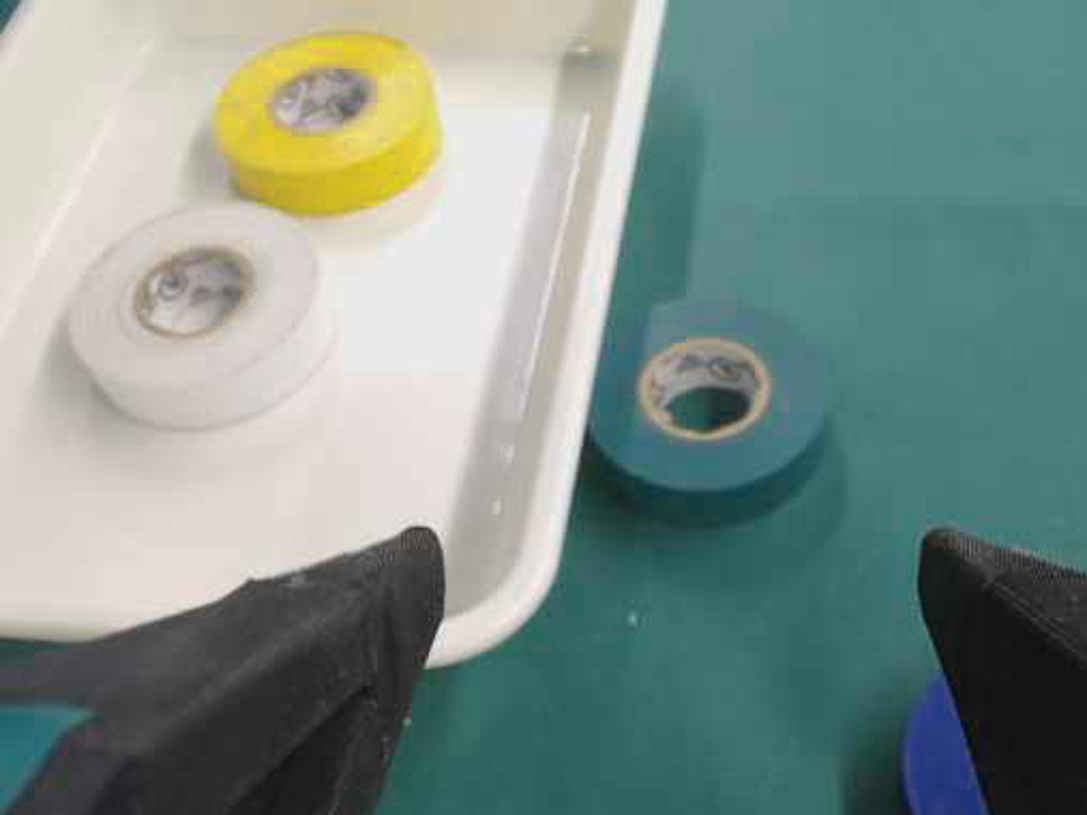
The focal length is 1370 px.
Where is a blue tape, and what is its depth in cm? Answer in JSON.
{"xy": [721, 477], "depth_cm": 36.5}
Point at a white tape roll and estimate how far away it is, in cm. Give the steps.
Position in the image: (198, 327)
Edge pixels: (79, 358), (319, 278)
Apparent size = √((319 - 79)² + (358 - 278)²) = 253 px
Real size ≈ 7.2 cm
Distance = focal length · real size / apparent size = 1370 · 7.2 / 253 = 39.0 cm
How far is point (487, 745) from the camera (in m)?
0.344
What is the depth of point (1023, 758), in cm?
13.7
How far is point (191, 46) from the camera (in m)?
0.504
